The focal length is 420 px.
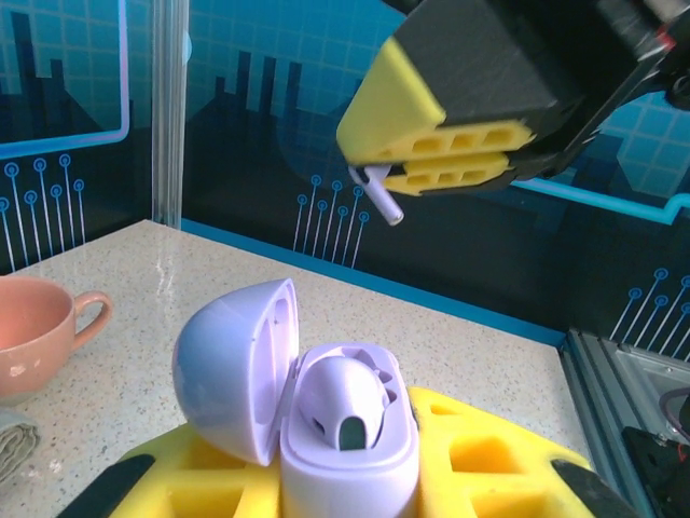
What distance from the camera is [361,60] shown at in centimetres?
61.1

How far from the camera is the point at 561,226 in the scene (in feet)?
2.03

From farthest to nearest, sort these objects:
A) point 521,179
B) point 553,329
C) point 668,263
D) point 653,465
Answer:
point 553,329 → point 668,263 → point 653,465 → point 521,179

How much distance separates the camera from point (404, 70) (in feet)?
0.43

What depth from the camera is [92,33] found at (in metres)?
0.55

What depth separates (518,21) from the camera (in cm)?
13.5

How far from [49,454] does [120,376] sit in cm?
9.3

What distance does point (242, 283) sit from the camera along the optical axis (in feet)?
1.99

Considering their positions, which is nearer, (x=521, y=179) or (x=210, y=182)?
(x=521, y=179)

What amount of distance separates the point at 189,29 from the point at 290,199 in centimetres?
31.0

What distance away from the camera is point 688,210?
0.57 metres

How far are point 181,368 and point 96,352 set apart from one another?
0.44 m

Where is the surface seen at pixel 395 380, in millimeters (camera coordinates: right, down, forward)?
(9, 21, 74)

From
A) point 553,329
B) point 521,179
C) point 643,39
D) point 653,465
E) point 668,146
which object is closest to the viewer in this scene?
point 643,39

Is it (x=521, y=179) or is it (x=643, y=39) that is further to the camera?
(x=521, y=179)

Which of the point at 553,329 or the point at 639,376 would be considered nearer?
the point at 639,376

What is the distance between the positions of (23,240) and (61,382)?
0.26m

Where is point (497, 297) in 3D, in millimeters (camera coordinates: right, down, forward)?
(248, 63, 682)

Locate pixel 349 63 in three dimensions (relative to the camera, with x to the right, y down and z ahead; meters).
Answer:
(0.007, -0.288, 0.617)

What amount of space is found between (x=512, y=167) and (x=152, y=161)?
701 millimetres

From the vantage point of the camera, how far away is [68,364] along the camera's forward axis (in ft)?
1.34

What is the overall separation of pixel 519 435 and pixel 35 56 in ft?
2.08

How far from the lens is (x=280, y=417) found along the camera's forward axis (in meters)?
0.06
